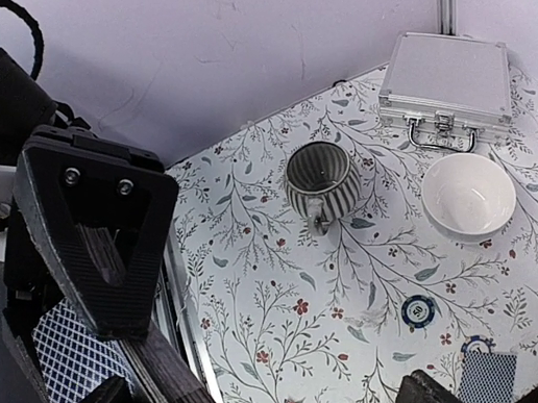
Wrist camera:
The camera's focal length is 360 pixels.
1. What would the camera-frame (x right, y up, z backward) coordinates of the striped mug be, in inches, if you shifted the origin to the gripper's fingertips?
[3.2, 4.7, -14.6]
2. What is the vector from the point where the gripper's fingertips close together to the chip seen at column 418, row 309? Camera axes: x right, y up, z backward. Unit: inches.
[7.1, -2.2, -11.0]
